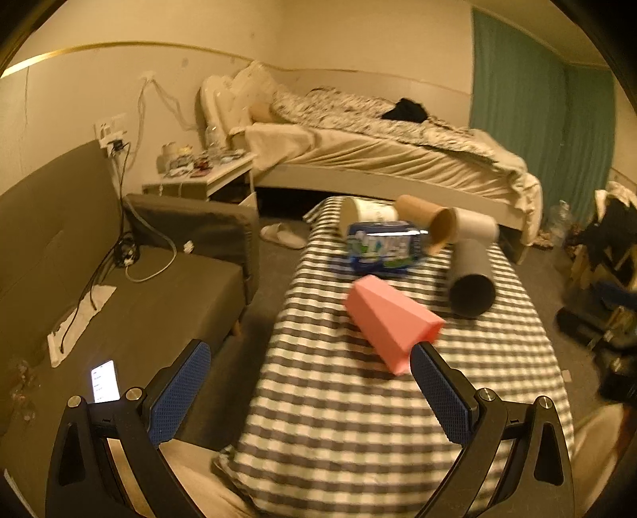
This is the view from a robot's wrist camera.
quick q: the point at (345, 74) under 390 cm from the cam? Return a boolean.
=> true
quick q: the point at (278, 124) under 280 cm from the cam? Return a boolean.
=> true
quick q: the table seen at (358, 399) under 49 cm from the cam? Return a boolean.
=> true
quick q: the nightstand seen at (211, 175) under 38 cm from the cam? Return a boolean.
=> false
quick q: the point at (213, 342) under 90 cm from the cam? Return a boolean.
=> true
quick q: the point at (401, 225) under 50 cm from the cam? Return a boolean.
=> true
